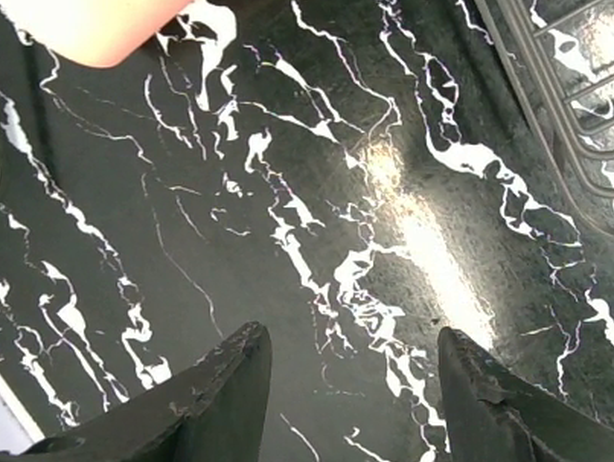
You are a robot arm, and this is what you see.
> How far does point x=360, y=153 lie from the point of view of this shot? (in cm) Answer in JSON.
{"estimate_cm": 29.0}
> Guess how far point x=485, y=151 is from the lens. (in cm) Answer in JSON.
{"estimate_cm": 27.4}
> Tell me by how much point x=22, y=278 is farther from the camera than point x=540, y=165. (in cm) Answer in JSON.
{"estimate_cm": 9.6}
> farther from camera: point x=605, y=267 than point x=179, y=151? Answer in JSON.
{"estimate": false}
